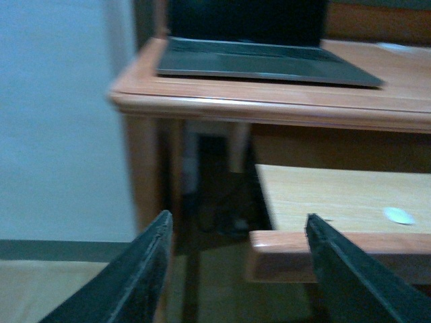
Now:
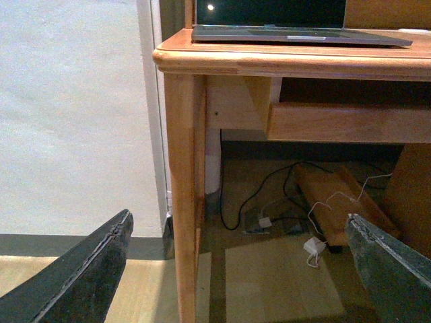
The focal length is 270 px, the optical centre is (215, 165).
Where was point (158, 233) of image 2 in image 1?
[132, 238]
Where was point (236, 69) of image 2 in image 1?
[199, 115]
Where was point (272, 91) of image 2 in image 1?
[241, 134]
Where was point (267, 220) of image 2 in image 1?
[244, 222]
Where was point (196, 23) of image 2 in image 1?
[170, 33]
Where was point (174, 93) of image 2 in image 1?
[134, 133]
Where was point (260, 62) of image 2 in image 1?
[224, 109]
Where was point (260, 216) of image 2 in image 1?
[237, 217]
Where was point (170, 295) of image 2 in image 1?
hidden
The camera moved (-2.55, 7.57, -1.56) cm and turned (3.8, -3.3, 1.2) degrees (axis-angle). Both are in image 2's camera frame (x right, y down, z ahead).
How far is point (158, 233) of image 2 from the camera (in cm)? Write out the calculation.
Match in image 1: (132, 238)
Lens distortion: small
With the camera's turn undone = (132, 238) rotated by (-3.8, 3.3, -1.2) degrees = (149, 258)
Parallax in y = 258 - 233 = 25 px
Pixels from centre = 258 - 165 = 93 px
Depth = (focal length * move down - pixels from centre * move ahead) / parallax = (270 * 7.57 - 93 * (-1.56)) / 25 = (2043.9 - (-145.08)) / 25 = 2188.98 / 25 = 87.6 cm
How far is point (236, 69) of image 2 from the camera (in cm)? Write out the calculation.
Match in image 1: (199, 115)
Lens distortion: small
With the camera's turn undone = (199, 115) rotated by (-3.8, 3.3, -1.2) degrees = (214, 134)
Parallax in y = 134 - 69 = 65 px
Pixels from centre = 134 - 165 = -31 px
Depth = (focal length * move down - pixels from centre * move ahead) / parallax = (270 * 7.57 - (-31) * (-1.56)) / 65 = (2043.9 - 48.36) / 65 = 1995.54 / 65 = 30.7 cm
